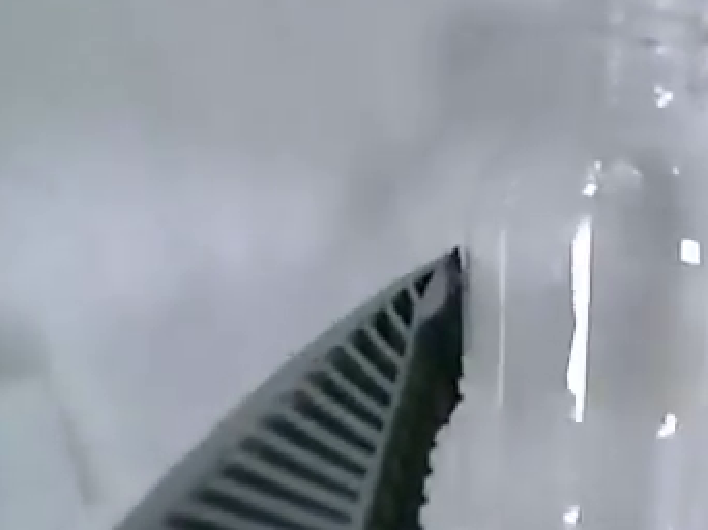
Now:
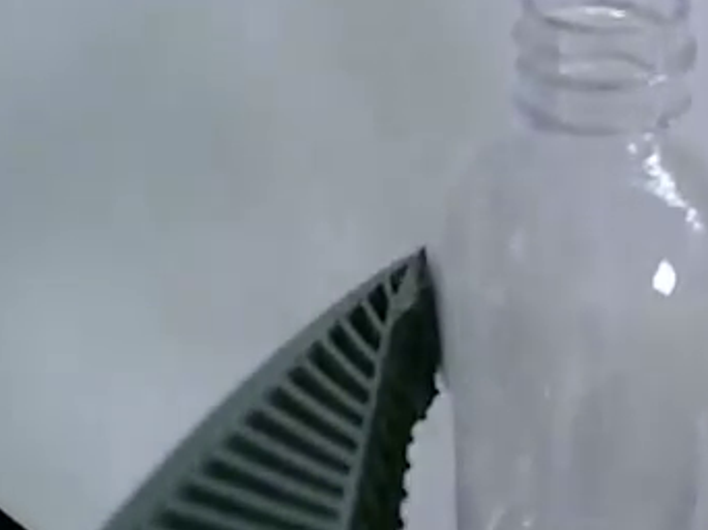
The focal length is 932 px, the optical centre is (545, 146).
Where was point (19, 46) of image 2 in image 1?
out of view
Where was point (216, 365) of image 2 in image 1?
out of view
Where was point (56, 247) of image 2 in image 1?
out of view
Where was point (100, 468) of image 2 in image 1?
out of view
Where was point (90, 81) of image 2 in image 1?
out of view
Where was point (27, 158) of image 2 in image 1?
out of view
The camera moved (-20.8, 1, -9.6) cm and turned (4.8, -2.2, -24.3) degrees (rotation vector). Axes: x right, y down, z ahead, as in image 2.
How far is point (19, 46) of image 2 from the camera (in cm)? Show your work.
In image 1: out of view, so can't triangulate
Estimated depth ≈ 27.6 cm
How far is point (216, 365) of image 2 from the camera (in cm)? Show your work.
In image 1: out of view, so can't triangulate
Estimated depth ≈ 28.0 cm
